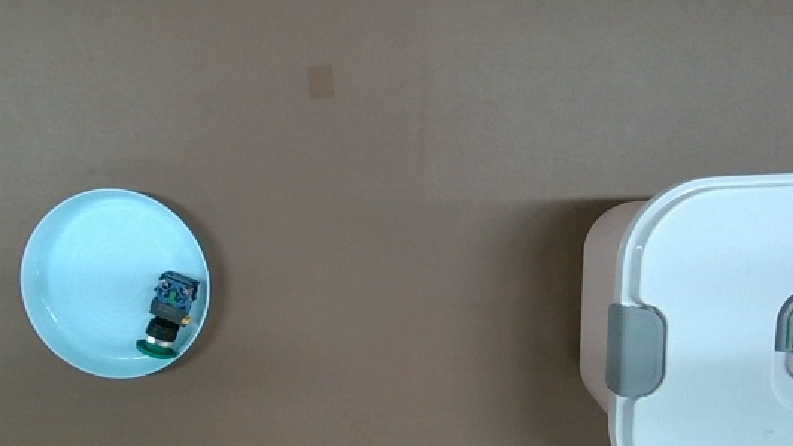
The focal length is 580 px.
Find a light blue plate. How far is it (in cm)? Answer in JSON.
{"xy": [85, 284], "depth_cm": 57.0}
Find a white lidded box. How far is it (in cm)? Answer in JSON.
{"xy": [719, 339], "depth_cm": 39.9}
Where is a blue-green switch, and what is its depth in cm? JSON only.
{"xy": [169, 315], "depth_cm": 54.2}
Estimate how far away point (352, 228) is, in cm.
55.5
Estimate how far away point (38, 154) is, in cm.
56.0
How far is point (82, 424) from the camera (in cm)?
59.4
